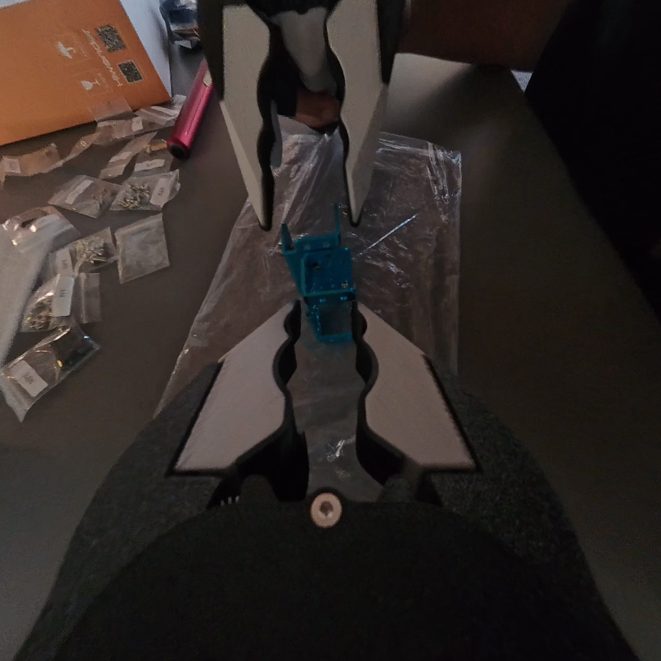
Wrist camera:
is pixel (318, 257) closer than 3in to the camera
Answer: no
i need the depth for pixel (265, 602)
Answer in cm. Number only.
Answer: 4.1
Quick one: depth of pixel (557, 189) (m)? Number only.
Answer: 0.215
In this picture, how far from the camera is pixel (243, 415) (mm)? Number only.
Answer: 75
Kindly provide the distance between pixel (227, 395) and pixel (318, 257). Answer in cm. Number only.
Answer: 9.2
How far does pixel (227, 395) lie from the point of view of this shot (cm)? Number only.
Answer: 8.1
